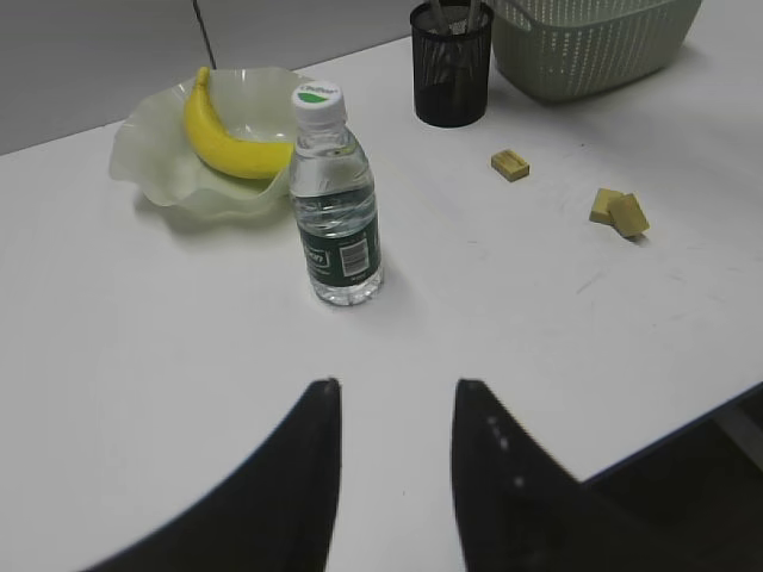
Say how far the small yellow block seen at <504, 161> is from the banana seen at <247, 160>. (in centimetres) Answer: 23.8 cm
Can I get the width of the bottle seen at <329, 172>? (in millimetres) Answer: 54 mm
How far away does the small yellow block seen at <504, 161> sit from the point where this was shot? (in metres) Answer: 0.548 m
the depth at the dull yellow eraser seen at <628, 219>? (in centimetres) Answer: 47.1 cm
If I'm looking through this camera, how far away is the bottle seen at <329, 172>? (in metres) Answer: 0.370 m
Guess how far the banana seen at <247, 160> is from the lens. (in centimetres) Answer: 53.5 cm
